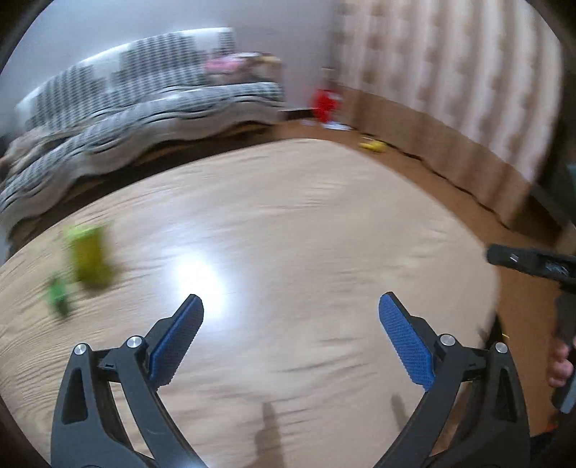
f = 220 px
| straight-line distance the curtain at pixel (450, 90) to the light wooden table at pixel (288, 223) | 70.8 inches |
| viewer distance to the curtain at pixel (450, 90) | 41.9 inches |
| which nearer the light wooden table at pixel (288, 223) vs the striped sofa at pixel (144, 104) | the light wooden table |
